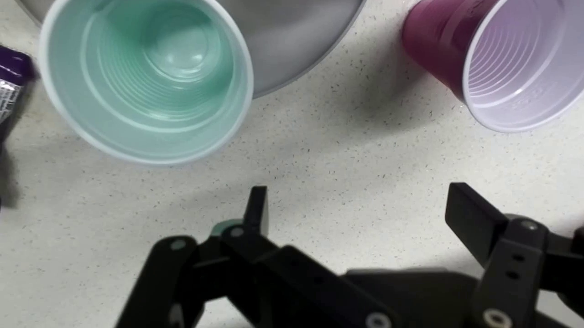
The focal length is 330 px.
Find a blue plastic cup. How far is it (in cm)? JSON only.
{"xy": [144, 60], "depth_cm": 25.2}
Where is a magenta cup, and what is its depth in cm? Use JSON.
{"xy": [499, 48], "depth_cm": 25.1}
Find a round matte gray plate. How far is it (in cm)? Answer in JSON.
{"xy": [293, 28], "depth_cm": 26.6}
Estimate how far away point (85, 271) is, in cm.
35.7
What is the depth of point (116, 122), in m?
0.184
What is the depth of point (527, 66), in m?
0.235
